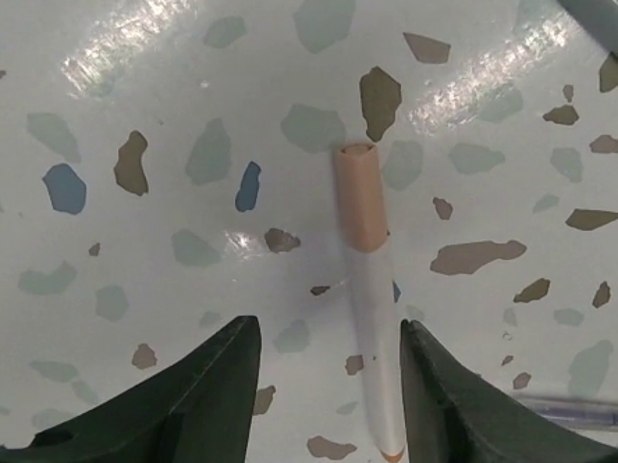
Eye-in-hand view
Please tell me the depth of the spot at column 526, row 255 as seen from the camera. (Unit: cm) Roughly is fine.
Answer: Looks like 17 cm.
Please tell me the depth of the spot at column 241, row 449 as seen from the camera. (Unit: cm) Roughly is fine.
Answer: Looks like 12 cm.
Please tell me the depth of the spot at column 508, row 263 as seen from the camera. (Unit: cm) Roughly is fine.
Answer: Looks like 18 cm.
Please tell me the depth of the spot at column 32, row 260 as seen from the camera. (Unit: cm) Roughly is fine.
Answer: Looks like 18 cm.
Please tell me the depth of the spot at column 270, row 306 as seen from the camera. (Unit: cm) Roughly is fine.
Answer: Looks like 18 cm.
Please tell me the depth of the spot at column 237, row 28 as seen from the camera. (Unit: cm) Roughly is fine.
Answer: Looks like 15 cm.
